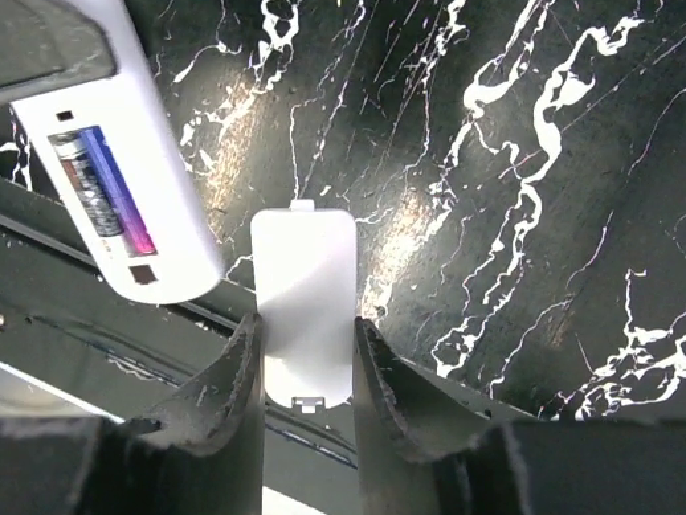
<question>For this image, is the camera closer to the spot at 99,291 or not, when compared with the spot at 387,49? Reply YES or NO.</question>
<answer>NO.</answer>
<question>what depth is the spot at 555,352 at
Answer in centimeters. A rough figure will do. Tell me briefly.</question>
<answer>Approximately 35 cm.</answer>
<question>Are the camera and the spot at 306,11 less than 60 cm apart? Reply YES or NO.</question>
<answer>YES.</answer>
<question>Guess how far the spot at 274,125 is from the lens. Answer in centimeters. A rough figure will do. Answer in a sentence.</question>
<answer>I'd say 33 cm.</answer>
